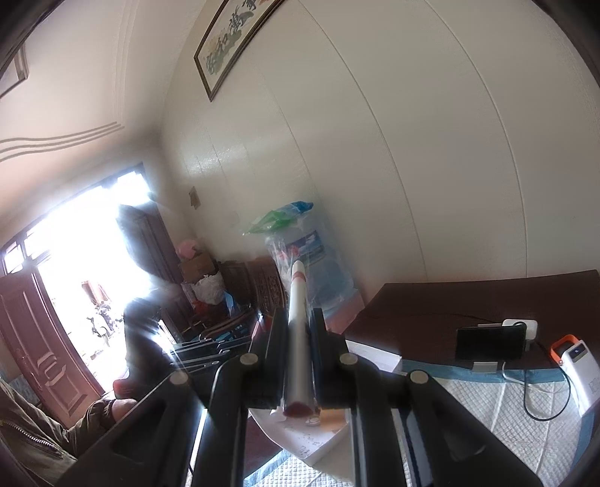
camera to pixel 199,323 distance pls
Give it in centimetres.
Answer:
around 220.1 cm
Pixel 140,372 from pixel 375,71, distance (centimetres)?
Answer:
around 87.4 cm
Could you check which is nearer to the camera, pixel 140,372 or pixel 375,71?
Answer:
pixel 140,372
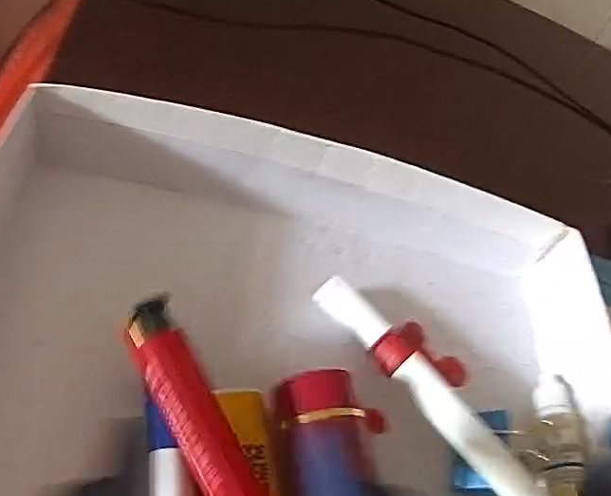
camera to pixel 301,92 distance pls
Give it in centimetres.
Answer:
around 32.0 cm
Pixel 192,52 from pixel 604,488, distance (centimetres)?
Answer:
around 28.6 cm
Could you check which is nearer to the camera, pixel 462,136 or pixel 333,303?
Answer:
pixel 333,303
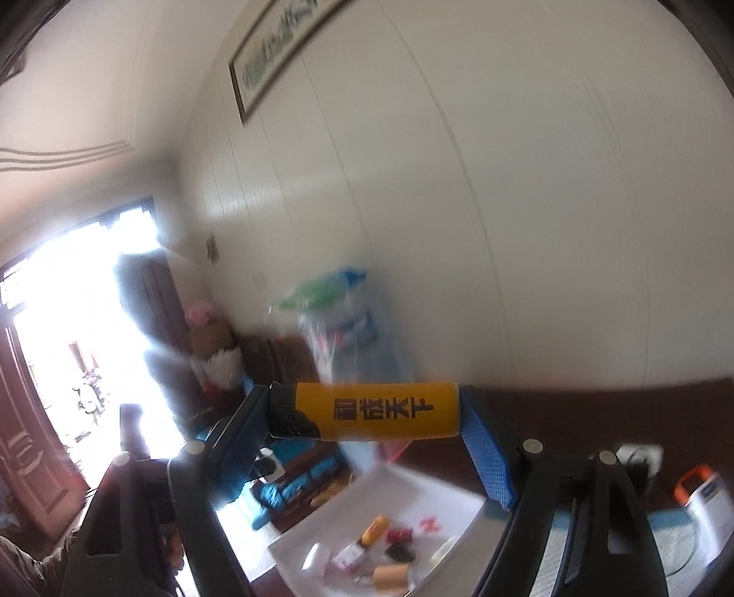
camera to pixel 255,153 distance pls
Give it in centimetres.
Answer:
around 119.5 cm
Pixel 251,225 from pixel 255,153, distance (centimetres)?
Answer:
around 39.8 cm
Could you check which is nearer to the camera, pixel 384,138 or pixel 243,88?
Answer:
pixel 384,138
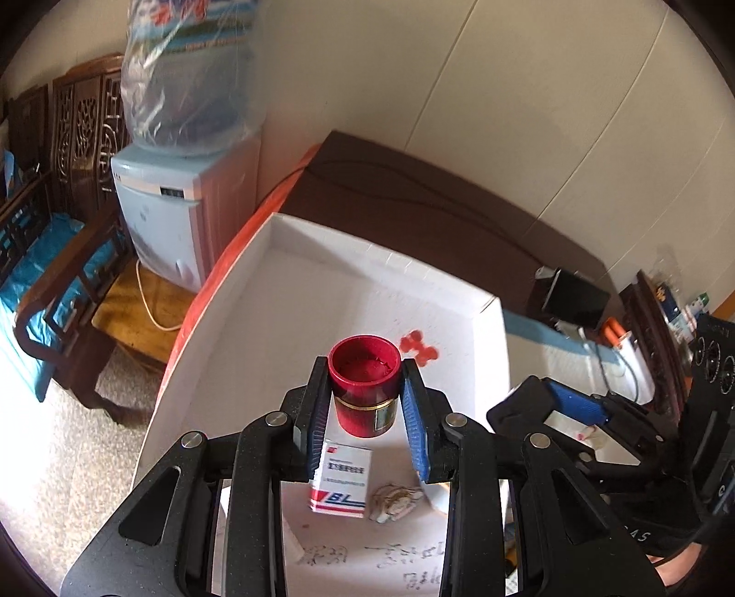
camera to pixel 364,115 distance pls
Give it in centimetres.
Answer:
around 50.2 cm
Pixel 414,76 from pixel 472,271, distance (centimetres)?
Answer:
around 40.6 cm
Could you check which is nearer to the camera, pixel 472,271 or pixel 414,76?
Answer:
pixel 472,271
